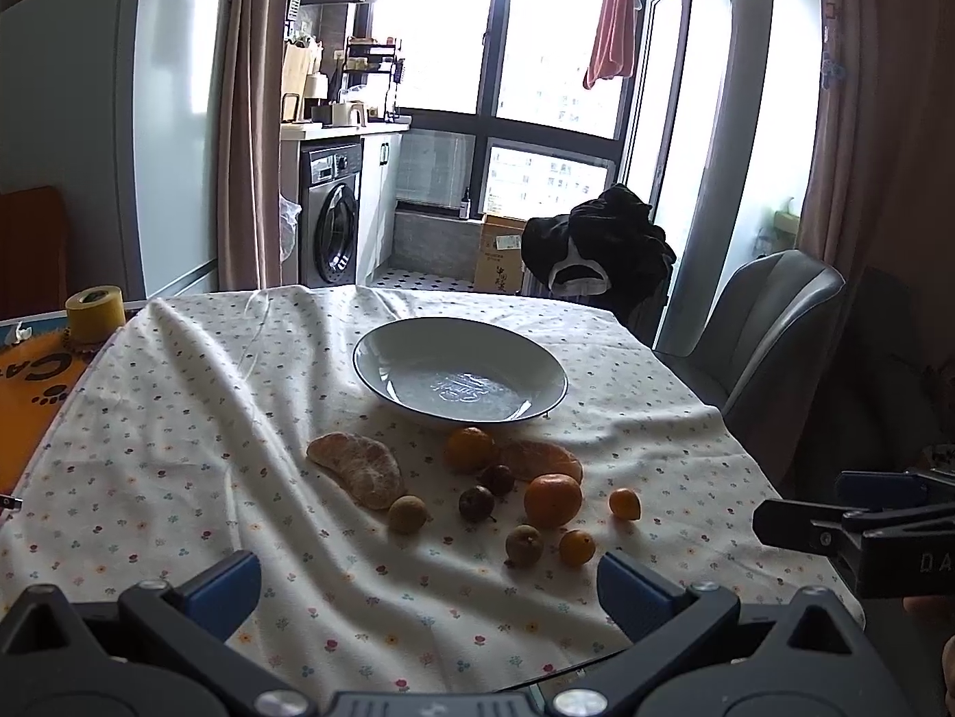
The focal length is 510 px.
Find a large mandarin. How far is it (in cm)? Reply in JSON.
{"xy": [552, 500], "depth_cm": 36.3}
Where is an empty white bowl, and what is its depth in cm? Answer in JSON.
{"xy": [461, 377], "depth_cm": 53.3}
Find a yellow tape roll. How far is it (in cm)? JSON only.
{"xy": [93, 313], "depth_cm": 52.7}
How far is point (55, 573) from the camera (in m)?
0.277
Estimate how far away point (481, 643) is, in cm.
28.9
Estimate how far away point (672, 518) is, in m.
0.397
